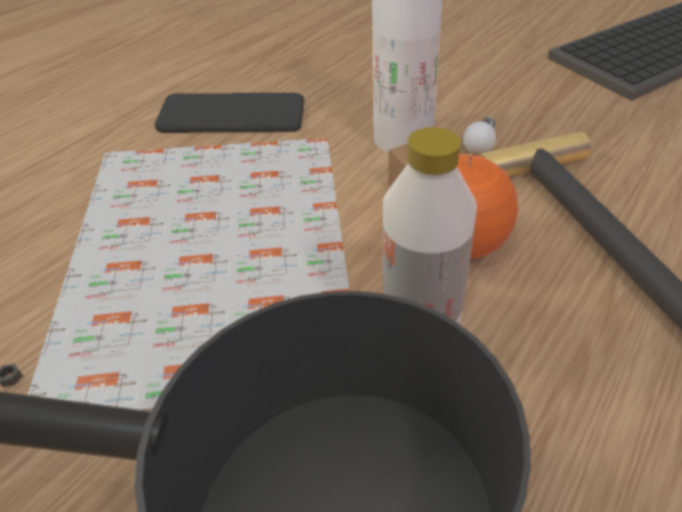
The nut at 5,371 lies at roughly 42.2 cm from the camera.
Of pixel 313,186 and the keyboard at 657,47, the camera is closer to pixel 313,186.
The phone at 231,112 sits 64.6 cm from the camera.
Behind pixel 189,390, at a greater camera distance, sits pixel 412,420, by 6.6 cm.
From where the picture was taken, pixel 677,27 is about 76.3 cm away.
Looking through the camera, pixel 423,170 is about 33.9 cm away.
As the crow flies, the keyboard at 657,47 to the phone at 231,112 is 52.1 cm.
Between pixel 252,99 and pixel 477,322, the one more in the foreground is pixel 477,322.
